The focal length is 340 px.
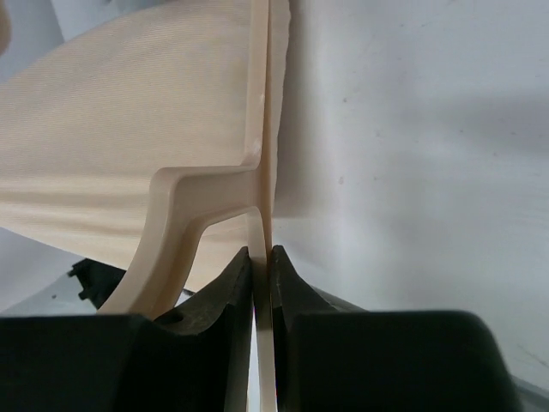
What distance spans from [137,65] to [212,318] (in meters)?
0.214

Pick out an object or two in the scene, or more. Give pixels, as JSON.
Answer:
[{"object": "thin hanger", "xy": [184, 207]}]

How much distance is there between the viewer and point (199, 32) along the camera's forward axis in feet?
0.691

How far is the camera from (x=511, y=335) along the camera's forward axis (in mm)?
203

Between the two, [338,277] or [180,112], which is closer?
[180,112]

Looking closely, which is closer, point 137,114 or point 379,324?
point 379,324

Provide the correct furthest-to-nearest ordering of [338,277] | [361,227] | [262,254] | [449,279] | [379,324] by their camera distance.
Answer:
[338,277], [361,227], [449,279], [262,254], [379,324]

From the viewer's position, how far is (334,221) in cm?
27.6

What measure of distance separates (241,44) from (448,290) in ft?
0.676

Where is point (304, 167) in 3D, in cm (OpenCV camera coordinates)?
(2.3, -3.3, 27.7)

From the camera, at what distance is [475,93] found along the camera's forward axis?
0.560ft

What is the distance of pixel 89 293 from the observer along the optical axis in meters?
0.507

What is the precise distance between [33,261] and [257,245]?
31.27 inches

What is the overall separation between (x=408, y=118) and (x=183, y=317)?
0.178m

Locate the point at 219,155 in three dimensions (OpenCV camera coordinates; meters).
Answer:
(-0.039, -0.036, 0.234)

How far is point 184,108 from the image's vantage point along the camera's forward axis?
23.0cm

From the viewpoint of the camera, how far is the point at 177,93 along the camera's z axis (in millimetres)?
228

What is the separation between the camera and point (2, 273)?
27.03 inches
